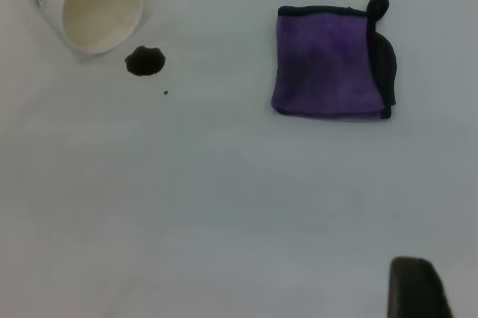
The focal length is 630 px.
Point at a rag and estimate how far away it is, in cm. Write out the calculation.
Position in the image: (330, 63)
Endpoints: (277, 55), (394, 55)
Span in the image = 394 - 277 = 117 px
Physical span ≈ 10.9 cm
Depth = focal length × physical span / span in the image = 630 × 10.9 / 117 = 58.7 cm
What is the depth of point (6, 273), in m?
0.51
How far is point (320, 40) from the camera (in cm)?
59.7
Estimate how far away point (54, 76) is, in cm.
60.9
